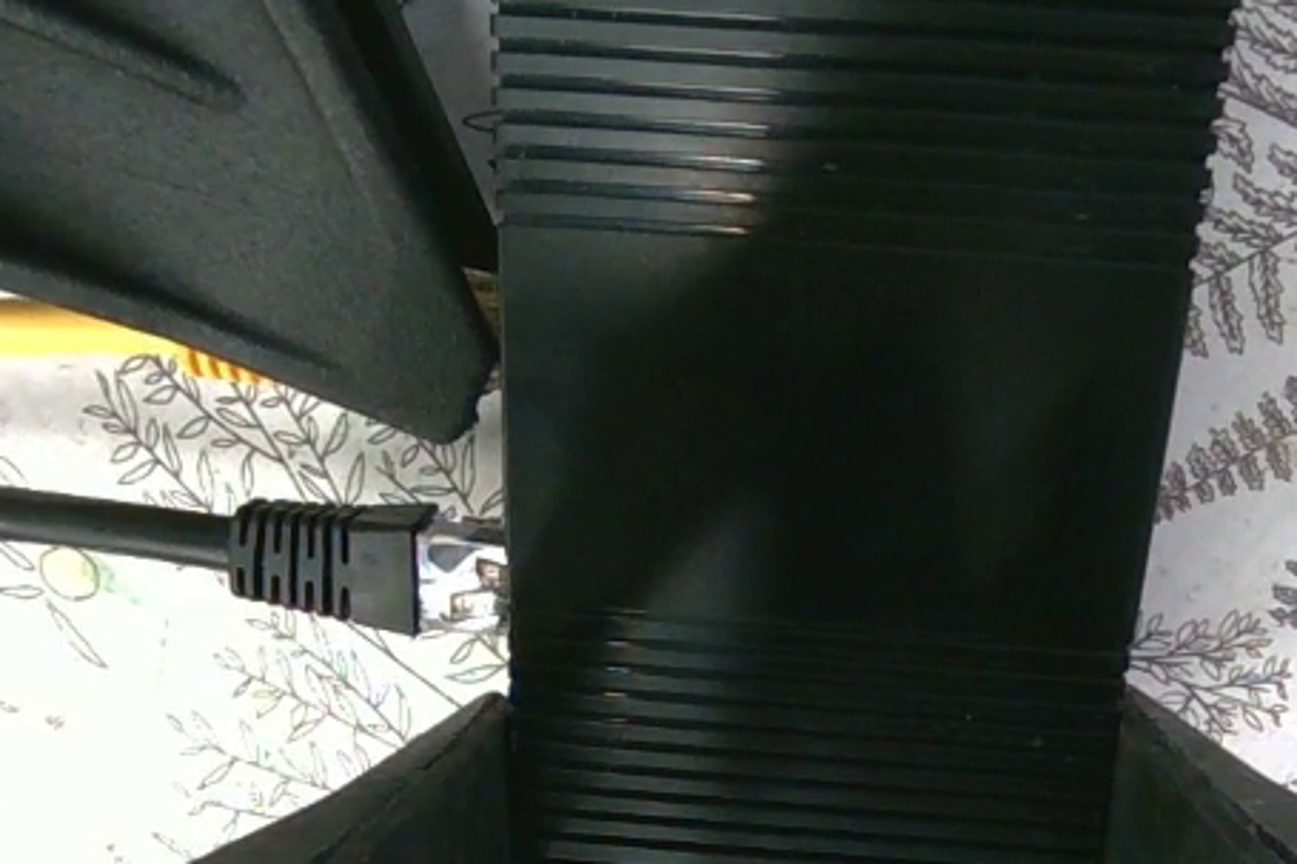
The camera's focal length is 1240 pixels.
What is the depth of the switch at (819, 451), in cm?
12.3
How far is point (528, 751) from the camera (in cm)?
13.5
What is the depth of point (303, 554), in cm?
13.8
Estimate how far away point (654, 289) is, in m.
0.119
